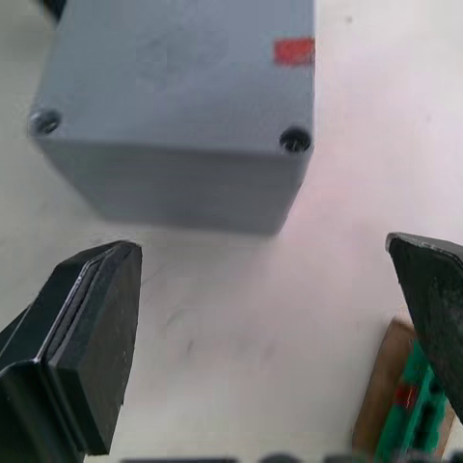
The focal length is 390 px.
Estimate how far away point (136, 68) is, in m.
0.100
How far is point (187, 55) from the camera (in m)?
0.101
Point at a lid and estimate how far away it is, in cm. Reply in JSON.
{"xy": [173, 68], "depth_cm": 10.0}
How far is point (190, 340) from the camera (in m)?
0.133
